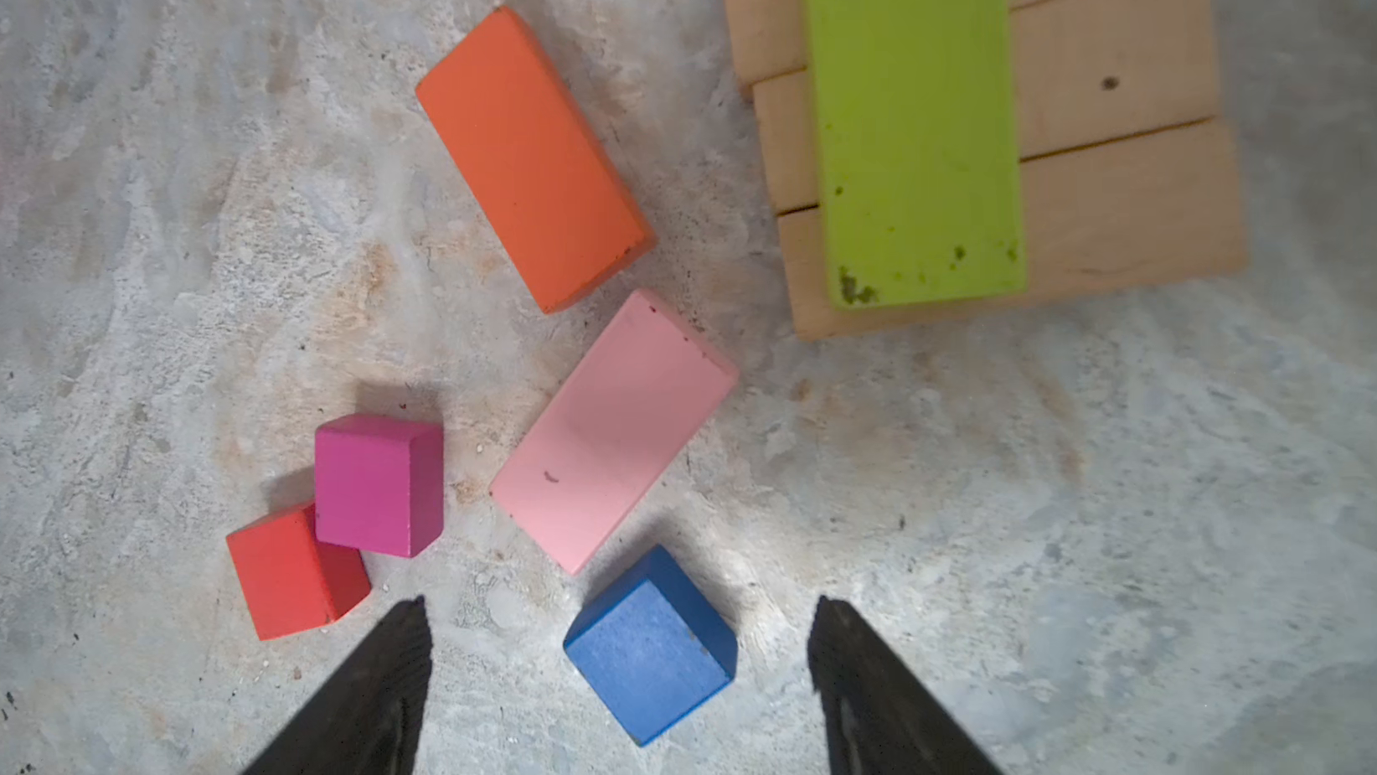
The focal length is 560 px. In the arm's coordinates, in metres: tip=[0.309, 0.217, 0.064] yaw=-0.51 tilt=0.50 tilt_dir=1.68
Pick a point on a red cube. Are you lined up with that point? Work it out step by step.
Red cube: at (304, 581)
Going straight down, the gripper lands at: (672, 515)
Gap right in the image ≈ -0.099 m
Gap up in the image ≈ -0.022 m
Image right, in the arm's axes = (cos(yaw), sin(yaw)) = (cos(-0.51), sin(-0.51)) = (0.873, -0.488)
Image up, in the arm's axes = (-sin(yaw), cos(yaw)) = (0.488, 0.873)
Move = gap right × image right + gap up × image up = -0.099 × (0.873, -0.488) + (-0.022) × (0.488, 0.873) = (-0.097, 0.029) m
Target = tip + move = (0.309, 0.217) + (-0.097, 0.029) = (0.212, 0.246) m
Distance to move = √((-0.097)² + 0.029²) = 0.101 m
Lined up (within 0.02 m)? 0.101 ≥ 0.02, so no
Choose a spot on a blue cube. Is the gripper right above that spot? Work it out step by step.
Blue cube: at (650, 643)
Going straight down, the gripper lands at: (672, 515)
Gap right in the image ≈ -0.002 m
Gap up in the image ≈ -0.023 m
Image right, in the arm's axes = (cos(yaw), sin(yaw)) = (cos(-0.51), sin(-0.51)) = (0.873, -0.488)
Image up, in the arm's axes = (-sin(yaw), cos(yaw)) = (0.488, 0.873)
Move = gap right × image right + gap up × image up = -0.002 × (0.873, -0.488) + (-0.023) × (0.488, 0.873) = (-0.013, -0.019) m
Target = tip + move = (0.309, 0.217) + (-0.013, -0.019) = (0.296, 0.198) m
Distance to move = √((-0.013)² + (-0.019)²) = 0.023 m
Lined up (within 0.02 m)? 0.023 ≥ 0.02, so no
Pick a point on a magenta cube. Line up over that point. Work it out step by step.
Magenta cube: at (376, 458)
Going straight down, the gripper lands at: (672, 515)
Gap right in the image ≈ -0.074 m
Gap up in the image ≈ 0.013 m
Image right, in the arm's axes = (cos(yaw), sin(yaw)) = (cos(-0.51), sin(-0.51)) = (0.873, -0.488)
Image up, in the arm's axes = (-sin(yaw), cos(yaw)) = (0.488, 0.873)
Move = gap right × image right + gap up × image up = -0.074 × (0.873, -0.488) + 0.013 × (0.488, 0.873) = (-0.058, 0.047) m
Target = tip + move = (0.309, 0.217) + (-0.058, 0.047) = (0.251, 0.264) m
Distance to move = √((-0.058)² + 0.047²) = 0.075 m
Lined up already (within 0.02 m)? 0.075 ≥ 0.02, so no
